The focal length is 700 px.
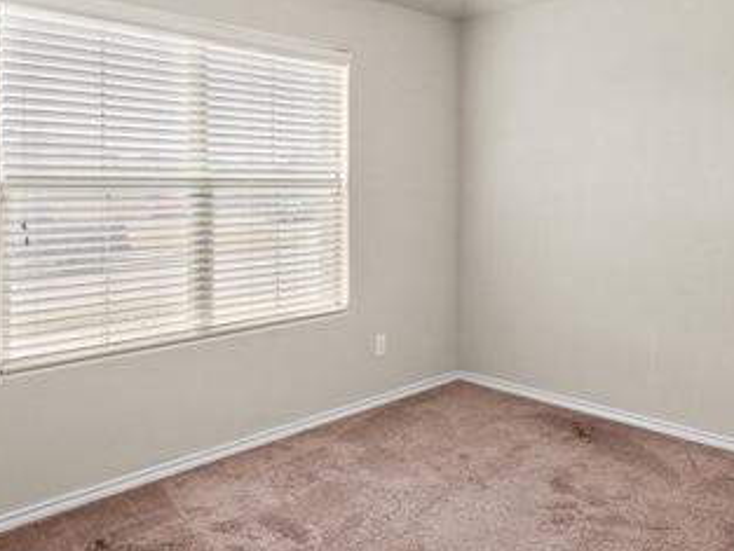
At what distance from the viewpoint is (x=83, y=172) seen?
2.78m

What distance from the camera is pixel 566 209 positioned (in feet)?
13.2

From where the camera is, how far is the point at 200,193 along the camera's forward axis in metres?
3.21

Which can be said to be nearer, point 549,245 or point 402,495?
point 402,495

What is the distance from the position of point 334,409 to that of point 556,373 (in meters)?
1.31

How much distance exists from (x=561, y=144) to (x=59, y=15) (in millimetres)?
2722

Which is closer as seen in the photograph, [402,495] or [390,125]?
[402,495]

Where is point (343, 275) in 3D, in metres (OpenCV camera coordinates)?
(-0.13, -0.02, 3.90)

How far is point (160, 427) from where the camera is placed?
3143 millimetres

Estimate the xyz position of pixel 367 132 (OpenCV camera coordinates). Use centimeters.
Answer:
(0, -82, 390)

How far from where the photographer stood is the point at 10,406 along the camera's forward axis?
8.78 ft

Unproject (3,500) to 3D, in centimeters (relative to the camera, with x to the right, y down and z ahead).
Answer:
(-136, 83, 270)

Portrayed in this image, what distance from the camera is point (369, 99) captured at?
3876 millimetres

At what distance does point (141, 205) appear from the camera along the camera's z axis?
3.00 metres

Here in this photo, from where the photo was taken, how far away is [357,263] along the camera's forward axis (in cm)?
394

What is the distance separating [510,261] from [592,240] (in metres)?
0.55

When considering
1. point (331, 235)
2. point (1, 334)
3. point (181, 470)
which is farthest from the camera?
point (331, 235)

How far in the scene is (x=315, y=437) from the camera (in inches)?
144

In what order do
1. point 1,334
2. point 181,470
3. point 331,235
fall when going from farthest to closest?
point 331,235 → point 181,470 → point 1,334

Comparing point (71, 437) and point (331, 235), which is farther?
point (331, 235)

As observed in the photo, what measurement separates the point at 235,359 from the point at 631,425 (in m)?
2.10

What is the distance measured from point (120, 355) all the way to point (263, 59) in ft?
5.09

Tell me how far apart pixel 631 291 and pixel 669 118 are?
93cm
